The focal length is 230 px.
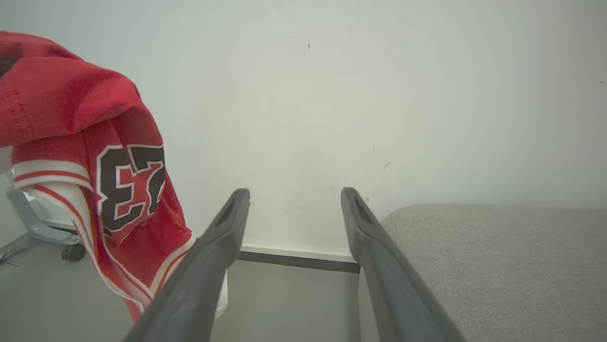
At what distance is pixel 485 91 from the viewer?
42.1cm

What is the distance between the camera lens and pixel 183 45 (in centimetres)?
47.1

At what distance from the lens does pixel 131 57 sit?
49.7 cm

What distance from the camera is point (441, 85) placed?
0.43 metres

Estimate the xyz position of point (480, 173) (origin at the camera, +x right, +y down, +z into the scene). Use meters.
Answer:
(0.388, -0.036, 0.491)

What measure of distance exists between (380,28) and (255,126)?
311 mm

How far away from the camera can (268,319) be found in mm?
560

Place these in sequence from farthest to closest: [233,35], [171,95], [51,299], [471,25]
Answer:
[51,299] → [171,95] → [233,35] → [471,25]

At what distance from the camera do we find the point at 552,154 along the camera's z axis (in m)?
0.45

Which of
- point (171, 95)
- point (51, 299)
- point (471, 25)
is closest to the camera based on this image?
point (471, 25)

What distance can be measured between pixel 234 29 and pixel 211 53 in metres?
0.07

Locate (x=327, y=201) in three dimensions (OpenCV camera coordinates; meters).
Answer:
(0.063, 0.028, 0.582)

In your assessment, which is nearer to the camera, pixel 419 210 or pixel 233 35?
pixel 419 210

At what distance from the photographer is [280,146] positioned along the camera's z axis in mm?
537

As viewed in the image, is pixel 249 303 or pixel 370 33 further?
pixel 249 303

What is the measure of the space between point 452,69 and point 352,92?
0.19 m

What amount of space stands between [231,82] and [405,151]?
405 millimetres

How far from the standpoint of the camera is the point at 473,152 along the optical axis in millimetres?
474

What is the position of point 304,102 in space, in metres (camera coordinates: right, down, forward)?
(0.003, -0.184, 0.485)

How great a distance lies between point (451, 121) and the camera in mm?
455

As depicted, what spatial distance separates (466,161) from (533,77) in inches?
7.26

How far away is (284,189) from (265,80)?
0.26 metres
